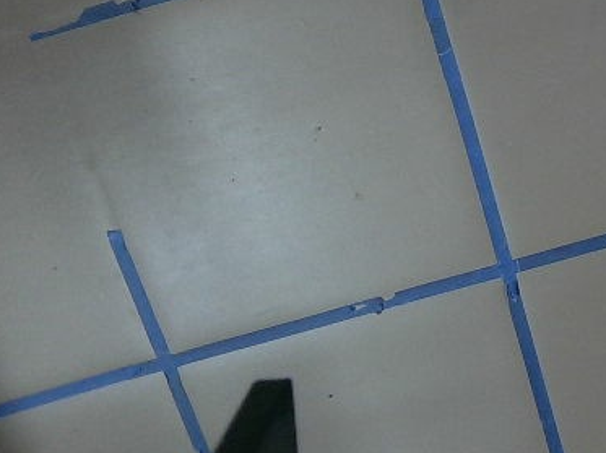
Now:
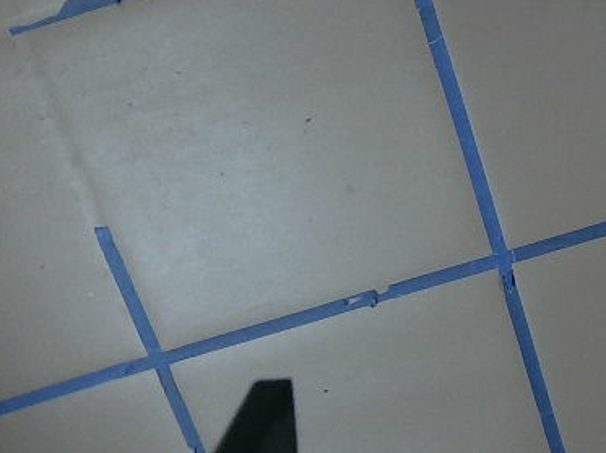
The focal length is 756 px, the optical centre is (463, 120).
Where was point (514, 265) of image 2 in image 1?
[518, 275]
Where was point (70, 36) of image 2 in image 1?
[88, 43]
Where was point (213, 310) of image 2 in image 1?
[222, 314]
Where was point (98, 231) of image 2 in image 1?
[110, 234]
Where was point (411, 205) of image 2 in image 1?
[418, 213]
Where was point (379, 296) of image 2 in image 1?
[385, 303]
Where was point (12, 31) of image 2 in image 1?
[32, 37]
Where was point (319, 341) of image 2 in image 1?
[325, 347]
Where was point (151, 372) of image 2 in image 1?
[160, 374]
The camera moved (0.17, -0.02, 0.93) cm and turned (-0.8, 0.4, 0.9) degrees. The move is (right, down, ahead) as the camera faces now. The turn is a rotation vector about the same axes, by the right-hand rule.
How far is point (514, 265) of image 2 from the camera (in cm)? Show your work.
Same point in image 1: (518, 275)
Lens distortion: small
Without the rotation = (518, 275) rotated by (0.8, -0.4, -0.9) degrees = (515, 263)
Shift in y = 263 - 265 = -2 px, too small to triangulate
Estimated depth: about 51.4 cm
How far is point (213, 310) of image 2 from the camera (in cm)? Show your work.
Same point in image 1: (222, 314)
Lens distortion: small
Without the rotation = (222, 314) rotated by (0.8, -0.4, -0.9) degrees = (220, 307)
Shift in x = 220 - 213 = 7 px, too small to triangulate
Estimated depth: about 51.2 cm
